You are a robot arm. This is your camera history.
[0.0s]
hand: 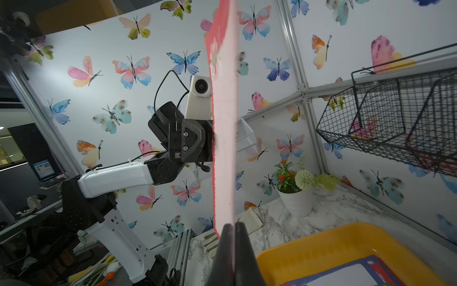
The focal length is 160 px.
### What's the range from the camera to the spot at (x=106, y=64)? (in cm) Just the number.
63.8

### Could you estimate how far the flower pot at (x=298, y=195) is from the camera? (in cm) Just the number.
56.5

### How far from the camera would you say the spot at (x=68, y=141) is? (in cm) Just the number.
64.7

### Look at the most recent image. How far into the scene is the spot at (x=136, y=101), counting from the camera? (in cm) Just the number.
68.0

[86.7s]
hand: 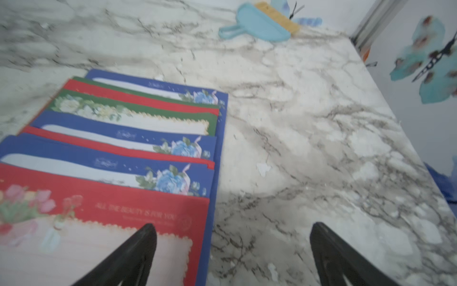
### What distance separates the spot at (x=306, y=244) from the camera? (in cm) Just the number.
13.8

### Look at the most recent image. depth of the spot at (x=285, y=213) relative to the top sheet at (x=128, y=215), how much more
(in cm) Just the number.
2.3

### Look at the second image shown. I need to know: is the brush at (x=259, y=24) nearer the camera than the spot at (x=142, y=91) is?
no

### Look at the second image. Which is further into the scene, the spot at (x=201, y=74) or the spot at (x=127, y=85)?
spot at (x=201, y=74)

